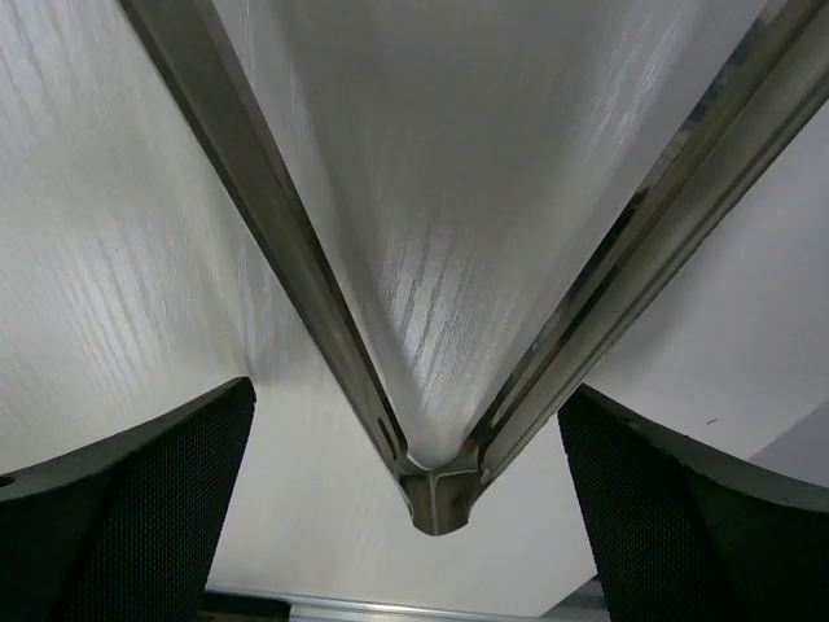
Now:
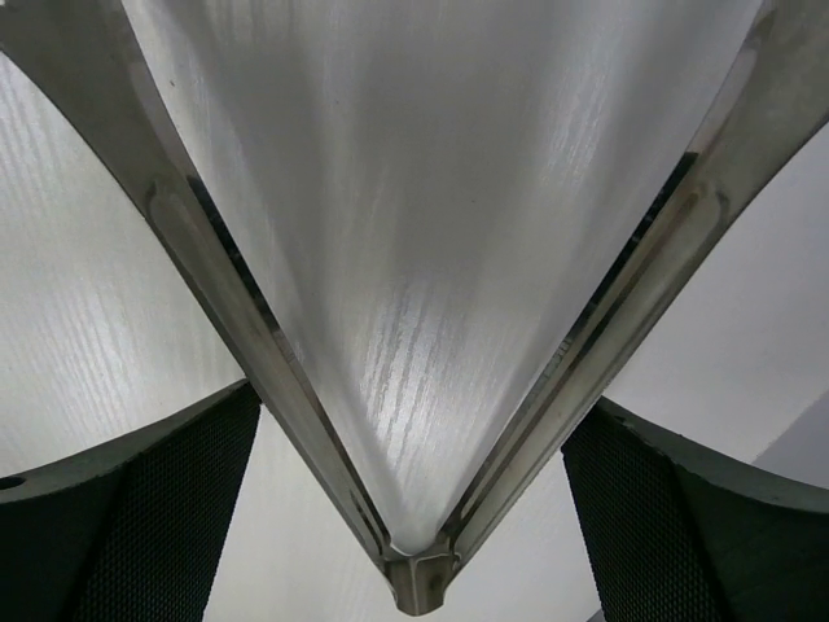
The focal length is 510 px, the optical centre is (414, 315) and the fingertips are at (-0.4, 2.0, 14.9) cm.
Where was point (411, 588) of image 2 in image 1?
[430, 506]
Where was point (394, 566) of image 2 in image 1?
[411, 481]
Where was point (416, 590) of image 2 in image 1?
[436, 508]
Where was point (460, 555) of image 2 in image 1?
[488, 470]
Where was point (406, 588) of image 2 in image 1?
[424, 506]
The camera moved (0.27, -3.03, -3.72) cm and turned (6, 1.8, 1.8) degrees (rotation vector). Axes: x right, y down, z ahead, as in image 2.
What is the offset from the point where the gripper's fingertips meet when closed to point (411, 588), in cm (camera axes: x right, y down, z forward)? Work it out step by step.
Match in image 1: (430, 506)
Lens distortion: too large to triangulate
Estimated depth ≈ 19.5 cm
Right of the camera ≈ -0.1 cm
Down from the camera ≈ 10.6 cm
Offset = (right, down, depth) − fingertips = (-0.1, 10.6, 19.5) − (-0.4, 2.0, 14.9) = (0.3, 8.6, 4.6) cm
Between the fingers? no
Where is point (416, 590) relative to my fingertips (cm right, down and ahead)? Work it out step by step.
Match in image 1: (436, 508)
Lens distortion: too large to triangulate
Estimated depth ≈ 19.5 cm
Right of the camera = (x − centre x) × depth ÷ focal length = (416 − 414) × 19.5 ÷ 510 = 0.1 cm
Down from the camera = (y − centre y) × depth ÷ focal length = (590 − 315) × 19.5 ÷ 510 = 10.5 cm
Offset = (right, down, depth) − fingertips = (0.1, 10.5, 19.5) − (-0.4, 2.0, 14.9) = (0.5, 8.5, 4.6) cm
Between the fingers? no
